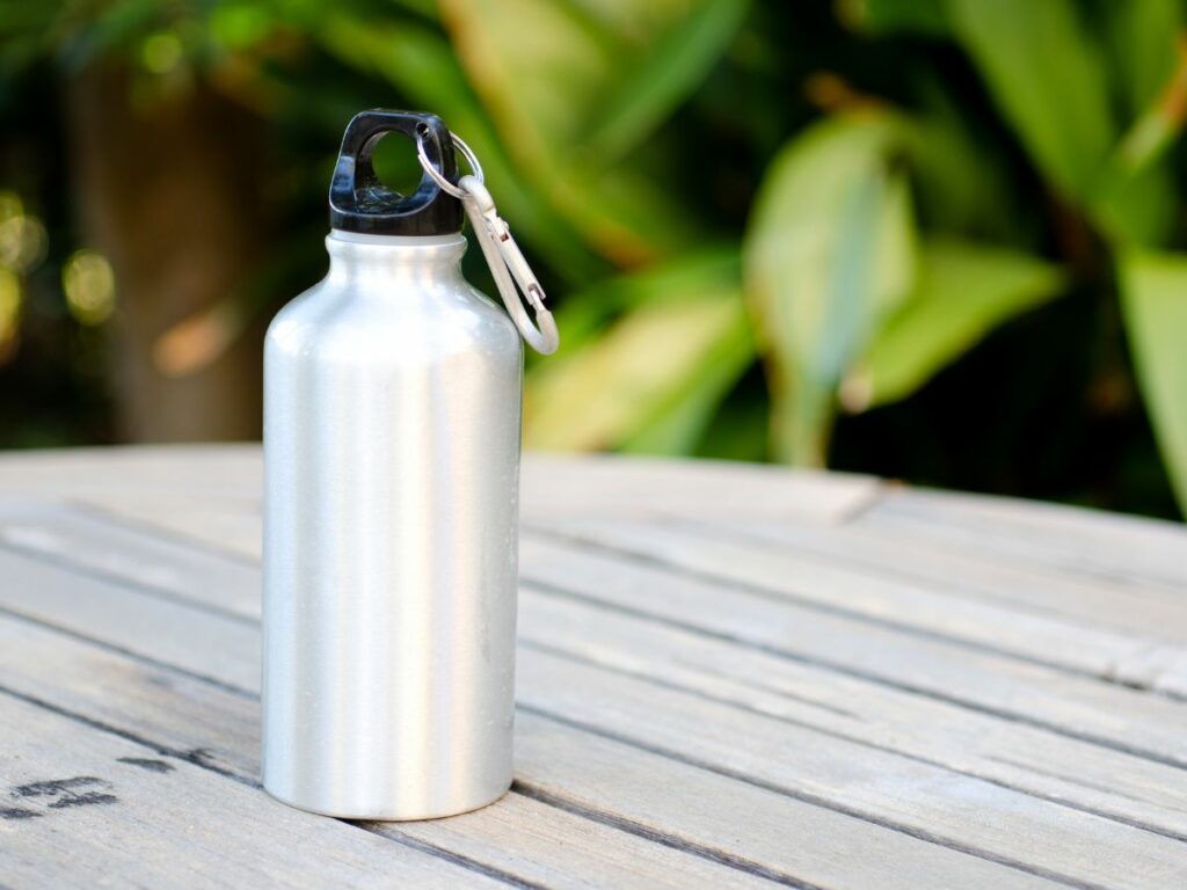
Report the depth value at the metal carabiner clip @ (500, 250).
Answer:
Approx. 662mm
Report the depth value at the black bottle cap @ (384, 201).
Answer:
Approx. 644mm
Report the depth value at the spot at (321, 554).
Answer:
Approx. 648mm
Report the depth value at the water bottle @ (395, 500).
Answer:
Approx. 642mm
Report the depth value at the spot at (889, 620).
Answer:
Approx. 830mm
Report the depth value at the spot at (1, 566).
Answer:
Approx. 855mm
